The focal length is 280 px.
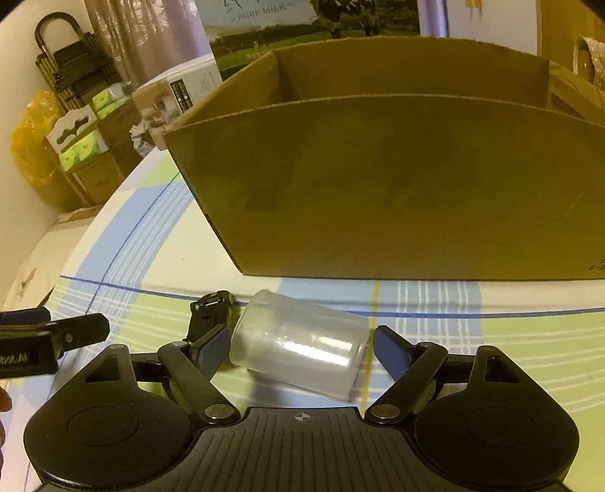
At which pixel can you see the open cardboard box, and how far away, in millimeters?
[397,182], 127 millimeters

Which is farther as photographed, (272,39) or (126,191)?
(126,191)

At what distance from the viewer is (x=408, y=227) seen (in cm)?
14.9

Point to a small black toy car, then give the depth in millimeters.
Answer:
(212,309), 195 millimeters

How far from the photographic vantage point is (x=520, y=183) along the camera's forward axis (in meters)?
0.106

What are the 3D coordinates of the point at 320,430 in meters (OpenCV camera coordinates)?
(0.004, 0.035, 0.052)

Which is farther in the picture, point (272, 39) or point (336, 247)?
point (272, 39)

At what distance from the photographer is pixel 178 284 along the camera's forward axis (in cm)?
23.5

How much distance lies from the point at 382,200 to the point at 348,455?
0.393 feet

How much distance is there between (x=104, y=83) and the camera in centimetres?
116.9

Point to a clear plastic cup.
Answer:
(301, 346)

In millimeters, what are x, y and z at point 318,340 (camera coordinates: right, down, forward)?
(8, 42, 149)

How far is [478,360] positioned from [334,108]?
0.107 m

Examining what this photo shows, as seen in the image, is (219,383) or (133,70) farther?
(133,70)

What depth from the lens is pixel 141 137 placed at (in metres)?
0.870

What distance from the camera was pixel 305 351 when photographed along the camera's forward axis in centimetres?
14.8

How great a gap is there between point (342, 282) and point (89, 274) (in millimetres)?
305

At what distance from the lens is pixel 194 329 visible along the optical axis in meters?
0.181

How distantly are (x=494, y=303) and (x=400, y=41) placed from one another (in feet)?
0.865

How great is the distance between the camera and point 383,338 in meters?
0.121
